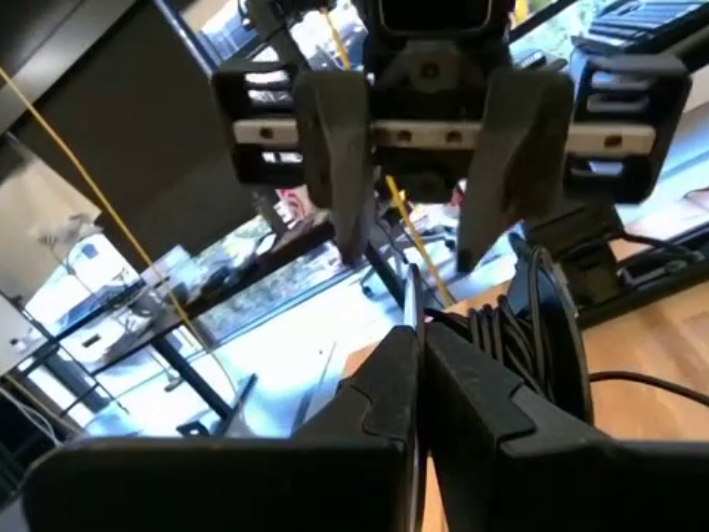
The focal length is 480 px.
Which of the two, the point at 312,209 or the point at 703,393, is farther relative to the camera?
the point at 312,209

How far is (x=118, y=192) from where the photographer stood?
3413 mm

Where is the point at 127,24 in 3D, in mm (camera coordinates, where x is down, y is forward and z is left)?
(-1528, 3042, 1434)

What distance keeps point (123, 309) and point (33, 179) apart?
158.6 cm

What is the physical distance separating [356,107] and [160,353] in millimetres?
2775

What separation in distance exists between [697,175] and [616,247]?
1.938m

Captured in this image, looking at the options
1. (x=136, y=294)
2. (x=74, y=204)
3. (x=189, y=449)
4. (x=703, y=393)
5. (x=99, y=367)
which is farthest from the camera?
(x=74, y=204)

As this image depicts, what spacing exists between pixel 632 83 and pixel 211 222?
3.437 metres

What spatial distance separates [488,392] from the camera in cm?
7.0

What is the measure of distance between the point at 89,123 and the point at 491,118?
3730mm

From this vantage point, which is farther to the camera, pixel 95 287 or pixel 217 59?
pixel 95 287

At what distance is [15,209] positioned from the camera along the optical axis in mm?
3529

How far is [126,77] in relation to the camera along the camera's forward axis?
3.156 meters

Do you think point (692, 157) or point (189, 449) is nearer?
point (189, 449)

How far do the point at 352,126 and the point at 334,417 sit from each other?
5.32 inches

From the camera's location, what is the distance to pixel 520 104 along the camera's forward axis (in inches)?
6.55

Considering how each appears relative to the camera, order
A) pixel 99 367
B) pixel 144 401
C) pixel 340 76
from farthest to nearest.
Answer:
pixel 144 401 > pixel 99 367 > pixel 340 76

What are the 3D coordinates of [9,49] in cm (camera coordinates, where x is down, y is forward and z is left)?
(-139.6, 311.6, 222.5)

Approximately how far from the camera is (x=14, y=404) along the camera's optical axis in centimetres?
373.1

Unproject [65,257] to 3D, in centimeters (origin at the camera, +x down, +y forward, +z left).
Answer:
(-6.1, 362.1, 217.3)

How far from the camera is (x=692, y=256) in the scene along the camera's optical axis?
47.9 centimetres

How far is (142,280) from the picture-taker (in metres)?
2.678

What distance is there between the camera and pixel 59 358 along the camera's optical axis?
154.79 inches
